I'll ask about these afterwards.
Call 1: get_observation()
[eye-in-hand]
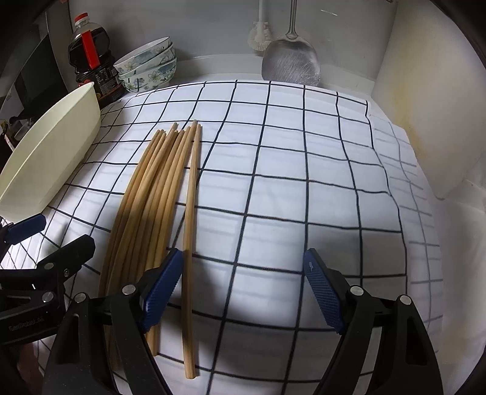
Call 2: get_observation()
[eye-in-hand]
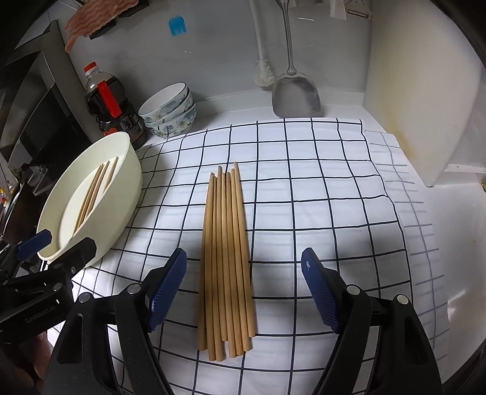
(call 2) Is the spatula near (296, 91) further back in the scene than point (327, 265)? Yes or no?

Yes.

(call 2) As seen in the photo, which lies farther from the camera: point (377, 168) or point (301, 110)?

Point (301, 110).

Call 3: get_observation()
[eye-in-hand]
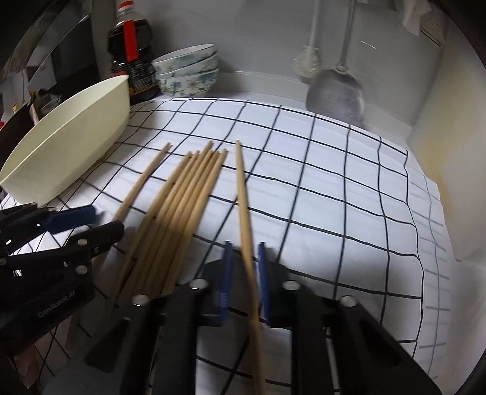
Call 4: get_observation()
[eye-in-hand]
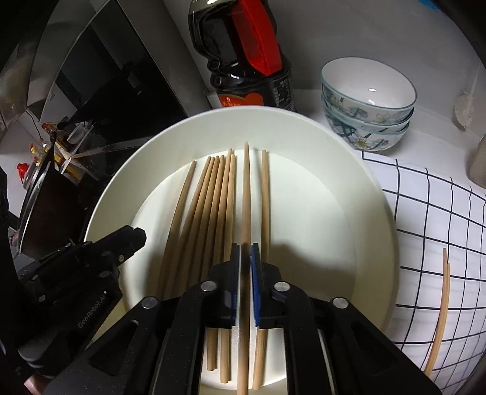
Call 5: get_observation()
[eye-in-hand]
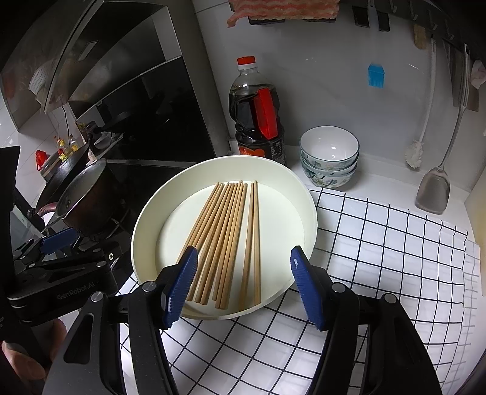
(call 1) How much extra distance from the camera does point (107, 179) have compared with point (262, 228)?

30 millimetres.

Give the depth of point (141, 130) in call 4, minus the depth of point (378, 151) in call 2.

85 millimetres.

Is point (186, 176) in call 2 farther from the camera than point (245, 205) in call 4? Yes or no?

Yes.

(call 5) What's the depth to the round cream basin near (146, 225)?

306 millimetres.

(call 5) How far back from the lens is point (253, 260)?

270 millimetres.

